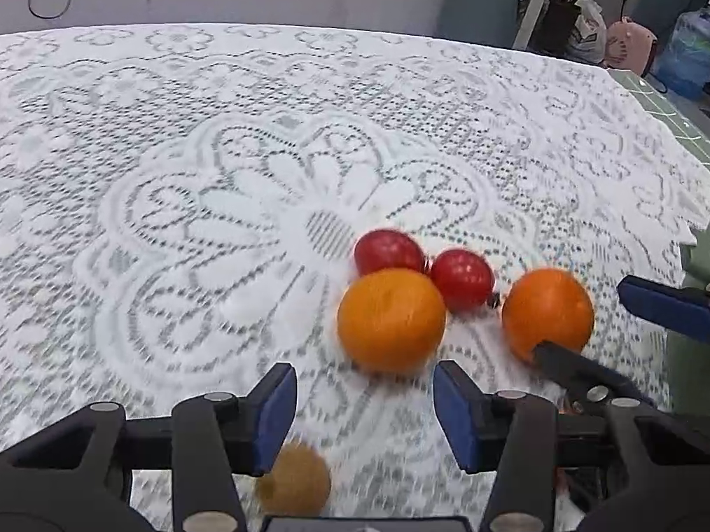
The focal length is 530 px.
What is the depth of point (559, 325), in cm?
22.2
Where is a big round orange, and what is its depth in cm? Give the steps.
Position in the image: (391, 318)
Endpoints: (337, 322), (445, 322)
Apparent span = 445 - 337 = 108 px
Physical span ≈ 4.5 cm
Distance = focal length × physical span / apparent span = 530 × 4.5 / 108 = 22.1 cm
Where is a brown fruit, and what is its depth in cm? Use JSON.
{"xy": [298, 481], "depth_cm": 16.1}
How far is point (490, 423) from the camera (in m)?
0.107
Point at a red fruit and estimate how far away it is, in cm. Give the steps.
Position in the image: (461, 276)
Endpoints: (447, 249), (479, 306)
Apparent span = √((479 - 447)² + (306 - 249)²) = 65 px
Physical span ≈ 3.2 cm
Distance = focal length × physical span / apparent span = 530 × 3.2 / 65 = 26.1 cm
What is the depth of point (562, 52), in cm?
184.3
